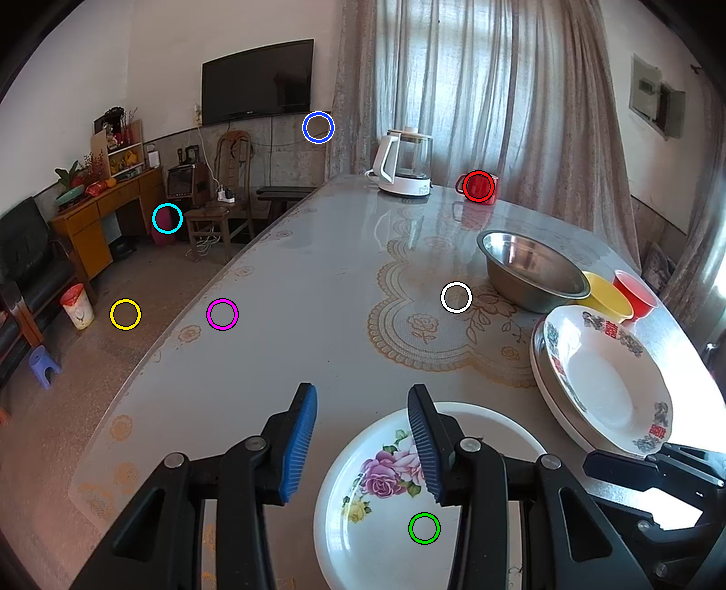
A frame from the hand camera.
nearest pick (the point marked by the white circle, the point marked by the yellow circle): point marked by the white circle
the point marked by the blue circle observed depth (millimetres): 1643
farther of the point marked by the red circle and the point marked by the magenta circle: point marked by the red circle
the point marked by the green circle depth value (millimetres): 127
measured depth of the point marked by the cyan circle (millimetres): 1962
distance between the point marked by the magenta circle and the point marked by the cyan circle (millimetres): 2496
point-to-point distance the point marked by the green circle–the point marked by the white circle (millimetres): 256
